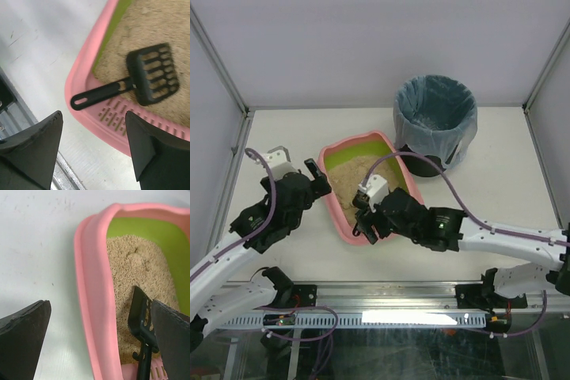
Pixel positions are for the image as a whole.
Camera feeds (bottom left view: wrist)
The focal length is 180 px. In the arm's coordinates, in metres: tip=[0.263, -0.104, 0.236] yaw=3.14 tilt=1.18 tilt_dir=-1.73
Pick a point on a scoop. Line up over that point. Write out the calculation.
Scoop: pixel (140, 316)
Where the gripper would land: (62, 320)
Error right in the image ~ 0.119 m
Error up in the image ~ 0.004 m
Image right, in the arm's axes = (cos(yaw), sin(yaw)) = (cos(3.14), sin(3.14)) = (-1.000, 0.002)
Image up, in the arm's axes = (-sin(yaw), cos(yaw)) = (-0.002, -1.000)
Move = error right * image right + error up * image up = 0.119 * (-1.000, 0.002) + 0.004 * (-0.002, -1.000) = (-0.119, -0.004) m
New position = tip + move = (0.263, -0.104) + (-0.119, -0.004) = (0.144, -0.108) m
Length of the move = sqrt((-0.119)**2 + (-0.004)**2) = 0.119 m
Lined up already (within 0.02 m)? 0.119 >= 0.02, so no
